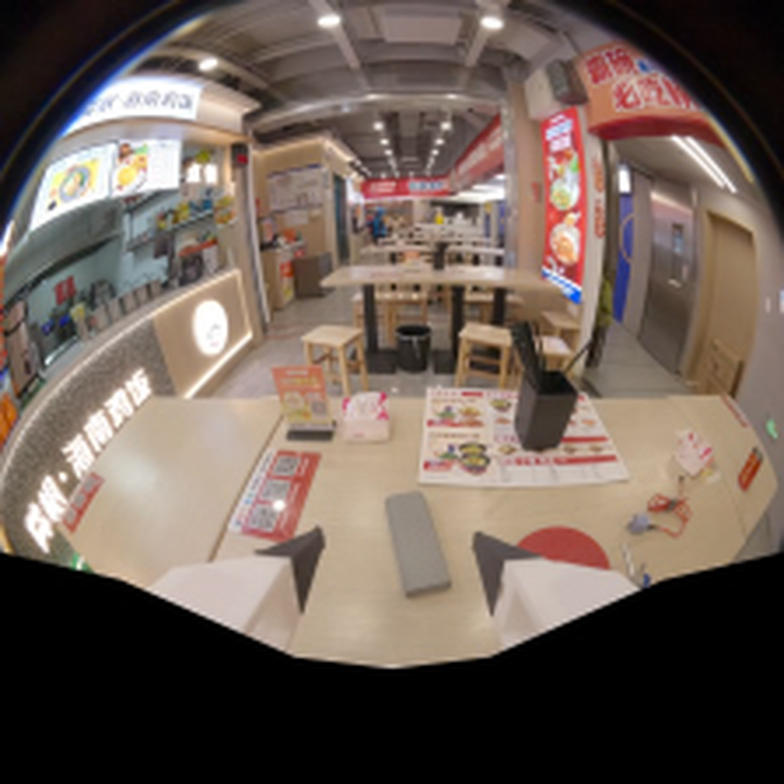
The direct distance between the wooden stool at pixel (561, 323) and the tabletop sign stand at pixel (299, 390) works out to 210.1 centimetres.
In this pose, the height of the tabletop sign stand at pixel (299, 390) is 14.0 centimetres.
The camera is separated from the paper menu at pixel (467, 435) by 58.1 centimetres.
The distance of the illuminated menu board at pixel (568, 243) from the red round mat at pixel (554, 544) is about 233.1 centimetres.
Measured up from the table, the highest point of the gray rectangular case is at 2.7 centimetres.
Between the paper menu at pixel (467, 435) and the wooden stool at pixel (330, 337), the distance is 143.8 centimetres.
